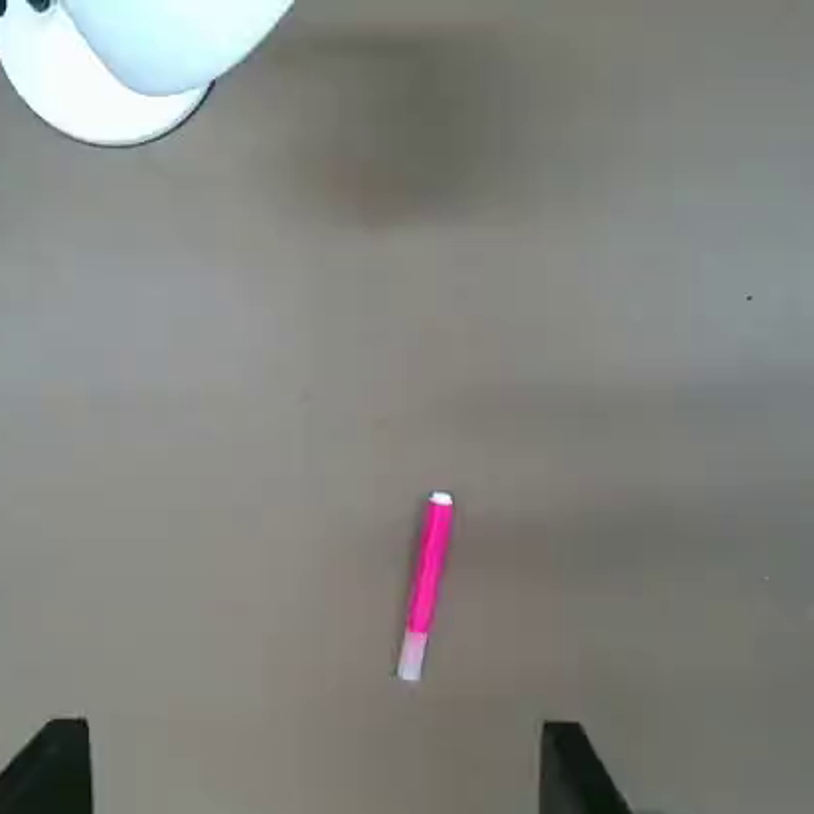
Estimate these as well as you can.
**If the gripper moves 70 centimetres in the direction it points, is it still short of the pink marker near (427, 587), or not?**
No

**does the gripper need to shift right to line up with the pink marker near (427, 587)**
Yes

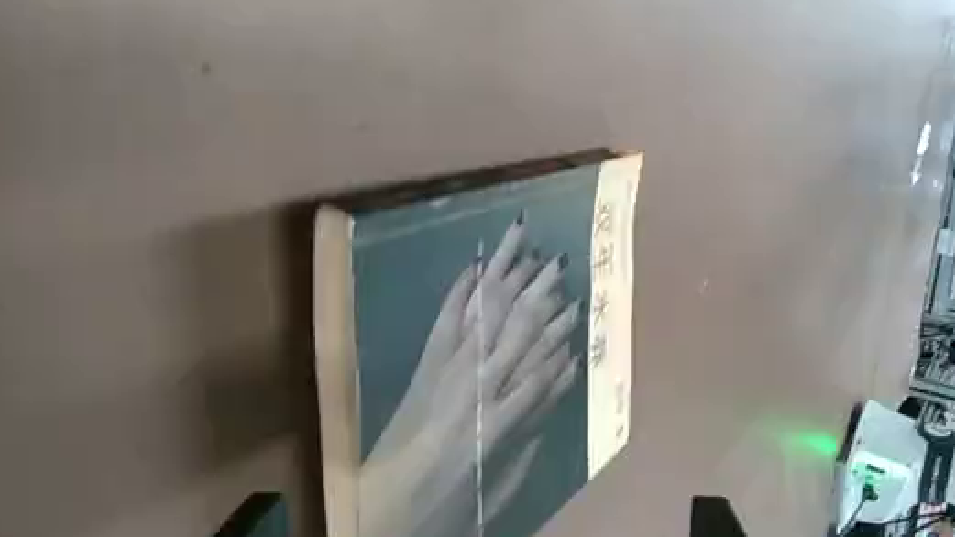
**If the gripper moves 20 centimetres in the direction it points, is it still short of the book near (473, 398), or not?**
No

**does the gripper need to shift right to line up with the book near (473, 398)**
No

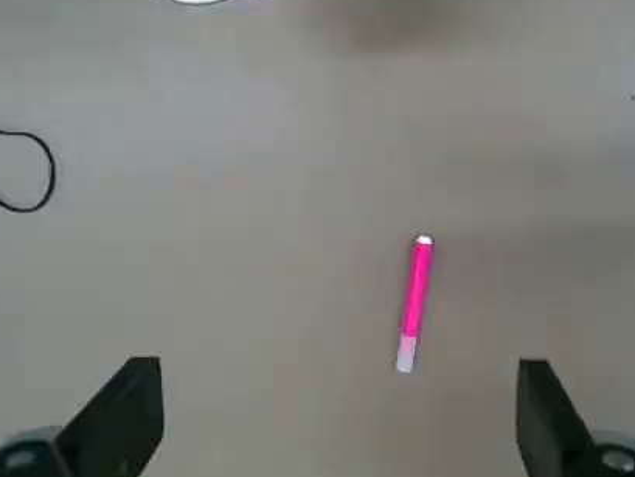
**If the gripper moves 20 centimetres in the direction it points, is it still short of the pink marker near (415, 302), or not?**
Yes

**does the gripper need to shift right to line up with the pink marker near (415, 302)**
Yes

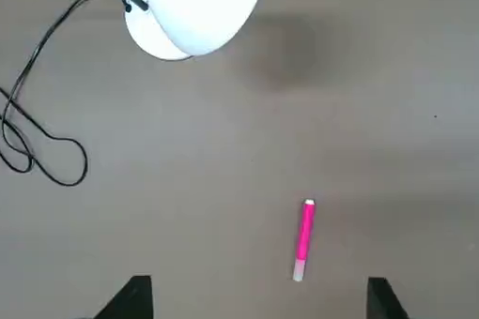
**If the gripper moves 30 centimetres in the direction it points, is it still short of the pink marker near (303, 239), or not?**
Yes

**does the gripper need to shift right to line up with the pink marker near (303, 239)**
Yes

